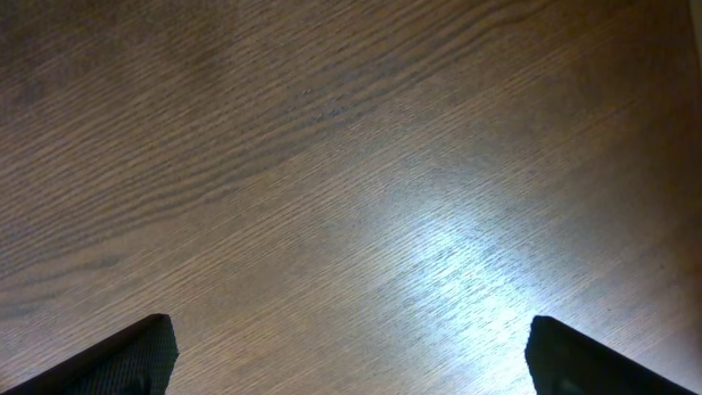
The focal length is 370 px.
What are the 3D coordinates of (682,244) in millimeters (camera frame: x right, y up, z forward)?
(257, -36, 286)

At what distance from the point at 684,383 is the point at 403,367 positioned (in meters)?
0.273

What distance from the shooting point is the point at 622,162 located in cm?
25.4

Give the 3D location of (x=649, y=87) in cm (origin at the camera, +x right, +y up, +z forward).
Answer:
(19.6, 7.3, 24.2)

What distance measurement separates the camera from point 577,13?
0.219m

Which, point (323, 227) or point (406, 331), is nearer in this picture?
point (323, 227)

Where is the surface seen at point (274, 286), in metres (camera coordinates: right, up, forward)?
(-0.047, -0.055, 0.226)

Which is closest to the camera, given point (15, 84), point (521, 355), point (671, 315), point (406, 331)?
point (15, 84)

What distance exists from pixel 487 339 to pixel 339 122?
19.3cm

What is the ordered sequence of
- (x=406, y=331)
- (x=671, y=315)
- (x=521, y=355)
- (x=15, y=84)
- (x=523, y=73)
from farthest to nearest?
(x=671, y=315), (x=521, y=355), (x=406, y=331), (x=523, y=73), (x=15, y=84)

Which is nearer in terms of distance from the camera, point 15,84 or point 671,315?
point 15,84

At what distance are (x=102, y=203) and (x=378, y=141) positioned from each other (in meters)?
0.153

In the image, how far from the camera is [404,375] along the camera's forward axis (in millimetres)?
265

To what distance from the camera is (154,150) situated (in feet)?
0.629

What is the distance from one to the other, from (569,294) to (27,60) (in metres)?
0.359

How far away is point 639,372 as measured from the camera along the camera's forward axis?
0.064 m

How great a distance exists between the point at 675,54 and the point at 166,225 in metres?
0.333

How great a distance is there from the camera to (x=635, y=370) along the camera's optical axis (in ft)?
0.212

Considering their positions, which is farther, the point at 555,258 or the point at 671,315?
the point at 671,315

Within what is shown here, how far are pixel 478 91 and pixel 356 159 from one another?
8.3 cm

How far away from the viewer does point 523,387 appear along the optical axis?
29.3cm

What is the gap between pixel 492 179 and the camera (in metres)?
0.236

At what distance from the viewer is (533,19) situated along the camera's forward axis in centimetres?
21.4
